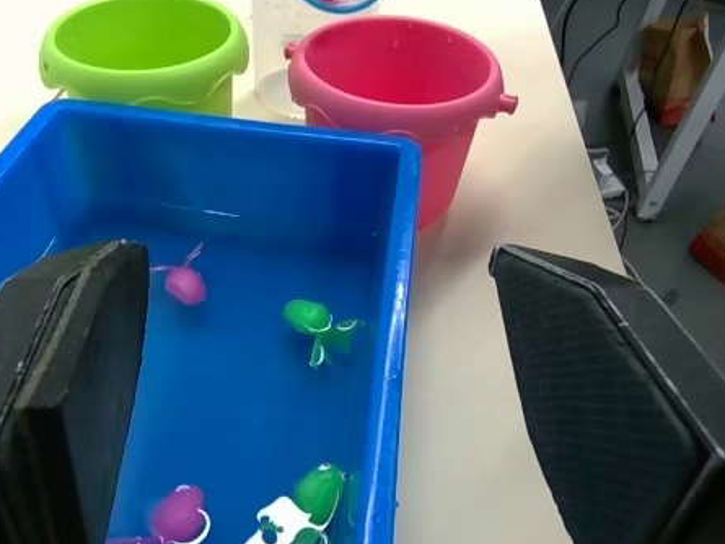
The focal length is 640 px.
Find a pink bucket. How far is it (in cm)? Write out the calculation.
Pixel: (413, 78)
Edges: (332, 24), (468, 152)
Span in pixels = √((468 - 332)² + (152 - 24)²) = 187 px
Actual span ≈ 10.9 cm
Depth = focal length × actual span / span in pixels = 640 × 10.9 / 187 = 37.3 cm
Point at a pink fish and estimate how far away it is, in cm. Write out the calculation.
Pixel: (184, 282)
Edges: (181, 265), (200, 301)
Span in pixels = √((200 - 181)² + (301 - 265)²) = 41 px
Actual span ≈ 2.1 cm
Depth = focal length × actual span / span in pixels = 640 × 2.1 / 41 = 32.8 cm
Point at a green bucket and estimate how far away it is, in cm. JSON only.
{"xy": [170, 51], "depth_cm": 41.0}
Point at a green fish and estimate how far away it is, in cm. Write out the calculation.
Pixel: (303, 315)
Edges: (313, 301), (340, 350)
Span in pixels = √((340 - 313)² + (350 - 301)²) = 56 px
Actual span ≈ 2.6 cm
Depth = focal length × actual span / span in pixels = 640 × 2.6 / 56 = 29.7 cm
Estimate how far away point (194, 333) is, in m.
0.30
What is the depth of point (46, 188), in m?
0.34
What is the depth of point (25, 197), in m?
0.32
